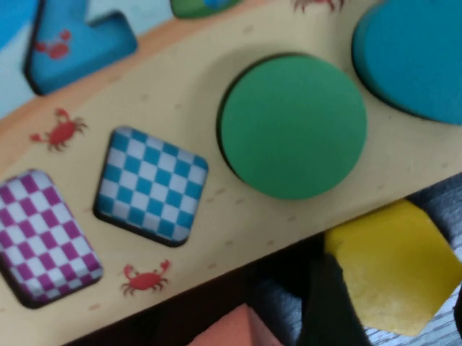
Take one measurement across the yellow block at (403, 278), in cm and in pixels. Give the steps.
True size: about 3.2 cm
Opposite edges: (371, 213), (426, 323)
Size in pixels = sqrt((426 - 371)^2 + (323 - 213)^2) = 123 px
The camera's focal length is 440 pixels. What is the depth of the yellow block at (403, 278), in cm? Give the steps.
Distance from the camera = focal length * true size / size in pixels = 440 * 3.2 / 123 = 11.4 cm
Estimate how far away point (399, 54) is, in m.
0.099
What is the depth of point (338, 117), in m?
0.102
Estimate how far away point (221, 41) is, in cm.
10.5
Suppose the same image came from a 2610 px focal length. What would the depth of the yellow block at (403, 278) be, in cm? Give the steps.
Distance from the camera = focal length * true size / size in pixels = 2610 * 3.2 / 123 = 67.9 cm
